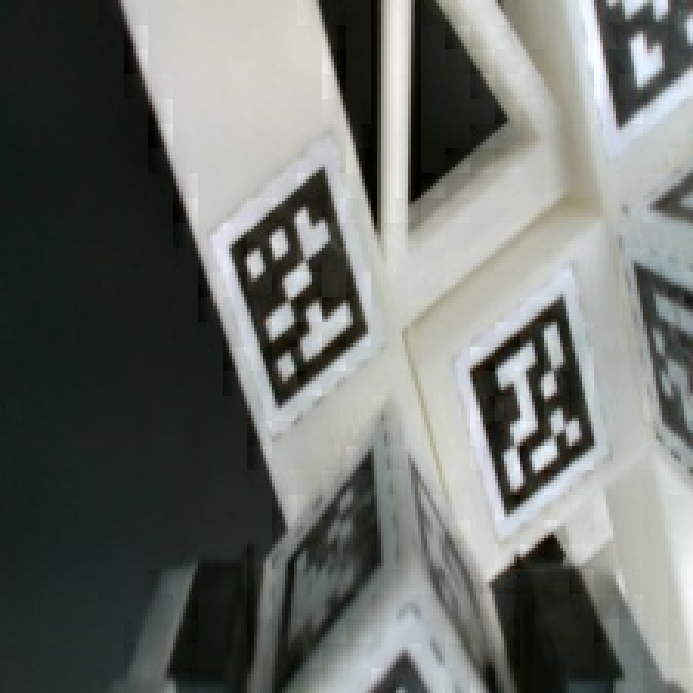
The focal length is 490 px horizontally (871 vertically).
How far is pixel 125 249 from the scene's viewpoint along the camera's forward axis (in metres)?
0.183

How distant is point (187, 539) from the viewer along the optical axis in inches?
8.04

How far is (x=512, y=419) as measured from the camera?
112 mm

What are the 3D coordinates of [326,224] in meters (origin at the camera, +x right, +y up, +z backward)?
(-0.005, 0.014, -0.104)

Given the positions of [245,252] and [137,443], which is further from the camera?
[137,443]

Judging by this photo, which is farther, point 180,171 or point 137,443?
point 137,443

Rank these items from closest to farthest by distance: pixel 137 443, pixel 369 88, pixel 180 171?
pixel 180 171 → pixel 369 88 → pixel 137 443

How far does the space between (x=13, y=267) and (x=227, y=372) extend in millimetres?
81

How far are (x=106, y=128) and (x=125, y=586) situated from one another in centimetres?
10.7

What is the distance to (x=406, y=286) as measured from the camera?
11.4 cm

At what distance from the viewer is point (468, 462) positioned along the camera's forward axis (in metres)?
0.113

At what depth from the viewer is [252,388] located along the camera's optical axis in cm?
10.8

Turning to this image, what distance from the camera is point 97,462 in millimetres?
196

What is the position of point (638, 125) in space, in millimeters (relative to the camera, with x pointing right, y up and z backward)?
(60, 25, -103)

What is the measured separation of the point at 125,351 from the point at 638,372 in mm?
171

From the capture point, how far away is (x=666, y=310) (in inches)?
3.73

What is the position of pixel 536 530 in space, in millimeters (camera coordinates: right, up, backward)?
(44, -25, -116)

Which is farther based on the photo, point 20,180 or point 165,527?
point 165,527

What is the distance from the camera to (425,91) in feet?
0.571

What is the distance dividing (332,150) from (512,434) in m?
0.055

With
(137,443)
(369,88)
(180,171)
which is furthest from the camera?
(137,443)

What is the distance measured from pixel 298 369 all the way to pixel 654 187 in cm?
8.0

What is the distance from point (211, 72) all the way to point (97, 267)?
0.360 ft
